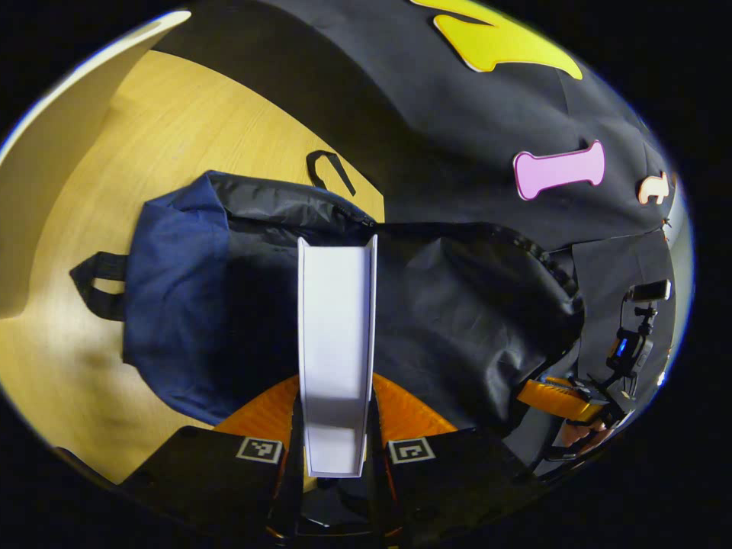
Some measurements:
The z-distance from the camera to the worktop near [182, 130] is 0.180 meters.
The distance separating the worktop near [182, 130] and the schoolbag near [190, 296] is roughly 0.234 meters.
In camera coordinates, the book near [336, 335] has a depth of 0.113 meters.
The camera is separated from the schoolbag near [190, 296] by 0.187 meters.
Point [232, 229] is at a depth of 0.225 meters.
